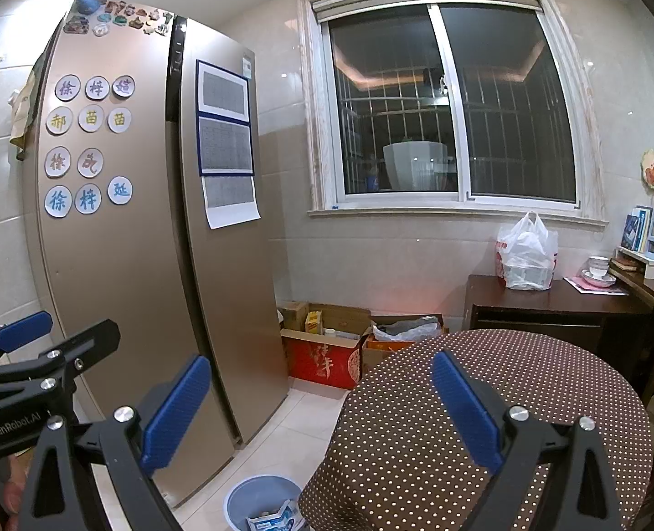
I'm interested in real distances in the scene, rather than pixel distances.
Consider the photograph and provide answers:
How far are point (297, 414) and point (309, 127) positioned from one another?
4.949ft

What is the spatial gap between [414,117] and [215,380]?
157.6cm

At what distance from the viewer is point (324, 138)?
4.699ft

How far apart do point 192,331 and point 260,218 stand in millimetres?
553

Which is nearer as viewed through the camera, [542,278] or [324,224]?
[542,278]

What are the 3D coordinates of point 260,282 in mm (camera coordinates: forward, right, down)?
(1170, -282, 72)

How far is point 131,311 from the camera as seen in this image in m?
0.618

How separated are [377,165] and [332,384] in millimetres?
1250

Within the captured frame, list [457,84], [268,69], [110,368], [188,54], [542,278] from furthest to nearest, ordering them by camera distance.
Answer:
[268,69] → [457,84] → [542,278] → [188,54] → [110,368]

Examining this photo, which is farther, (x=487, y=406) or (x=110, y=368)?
(x=110, y=368)

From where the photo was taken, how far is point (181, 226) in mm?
806

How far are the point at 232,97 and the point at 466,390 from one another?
118.3 centimetres

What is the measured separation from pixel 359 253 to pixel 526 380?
1.149 m

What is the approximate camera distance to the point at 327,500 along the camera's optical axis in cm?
27.8

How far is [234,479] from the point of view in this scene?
2.799 ft

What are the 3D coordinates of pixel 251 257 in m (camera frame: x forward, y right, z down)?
(1.114, -0.305, -0.035)

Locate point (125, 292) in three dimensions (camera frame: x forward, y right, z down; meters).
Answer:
(0.601, -0.532, 0.067)

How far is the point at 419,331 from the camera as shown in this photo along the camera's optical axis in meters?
1.196

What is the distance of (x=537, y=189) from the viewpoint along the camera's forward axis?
109.8 centimetres

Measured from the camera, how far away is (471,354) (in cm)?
50.1

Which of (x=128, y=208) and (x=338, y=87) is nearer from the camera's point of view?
(x=128, y=208)

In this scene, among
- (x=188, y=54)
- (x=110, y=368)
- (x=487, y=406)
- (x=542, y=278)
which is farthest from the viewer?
(x=542, y=278)

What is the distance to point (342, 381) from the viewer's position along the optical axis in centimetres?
144.3
